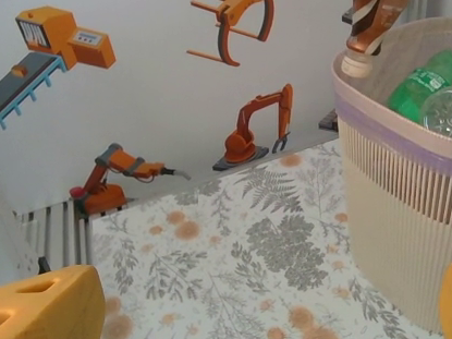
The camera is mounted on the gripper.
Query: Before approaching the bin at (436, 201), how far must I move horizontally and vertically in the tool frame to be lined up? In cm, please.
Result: right 15.3, then down 16.1
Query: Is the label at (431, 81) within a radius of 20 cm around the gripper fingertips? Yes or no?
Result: no
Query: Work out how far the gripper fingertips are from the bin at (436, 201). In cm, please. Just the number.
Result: 33.9
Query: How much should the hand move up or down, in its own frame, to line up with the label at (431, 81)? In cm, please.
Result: down 8.6
